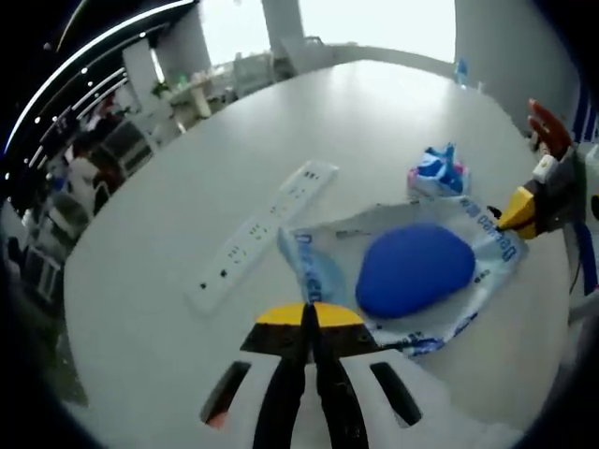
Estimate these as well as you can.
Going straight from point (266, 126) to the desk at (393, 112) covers 35.4cm.
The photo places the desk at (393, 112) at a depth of 46.4cm.
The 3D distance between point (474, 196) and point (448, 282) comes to 24.6cm.
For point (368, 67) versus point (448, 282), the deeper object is point (368, 67).
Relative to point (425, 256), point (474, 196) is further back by 12.4cm.
